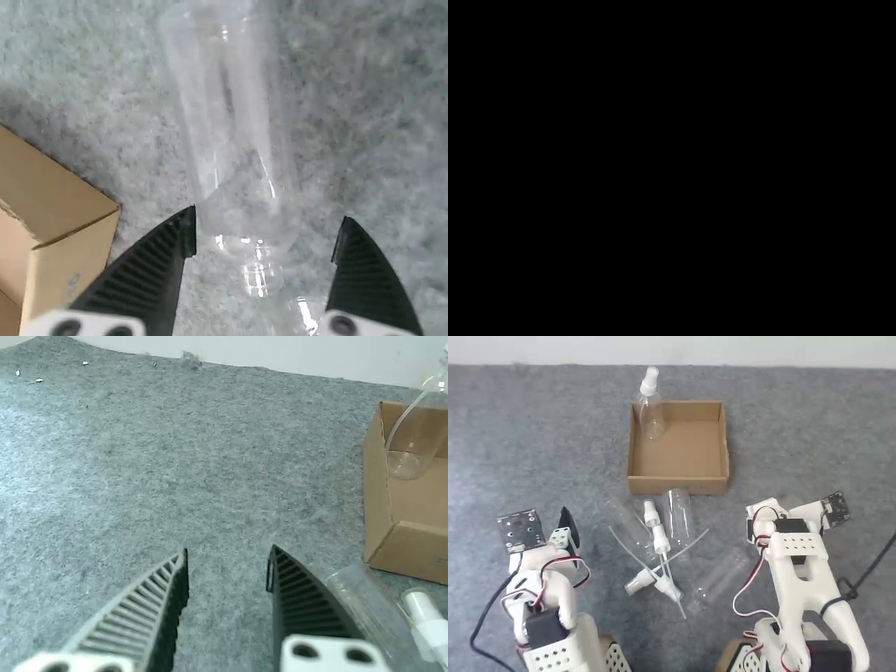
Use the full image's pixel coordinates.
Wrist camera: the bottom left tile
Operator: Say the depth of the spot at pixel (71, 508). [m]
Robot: 0.29 m
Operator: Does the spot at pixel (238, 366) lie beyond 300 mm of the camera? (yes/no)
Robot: yes
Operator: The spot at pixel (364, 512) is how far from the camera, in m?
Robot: 0.30 m
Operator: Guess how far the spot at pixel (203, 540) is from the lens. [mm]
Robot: 271 mm
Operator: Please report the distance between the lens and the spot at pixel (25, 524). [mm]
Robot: 280 mm
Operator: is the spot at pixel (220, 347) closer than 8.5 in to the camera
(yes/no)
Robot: no
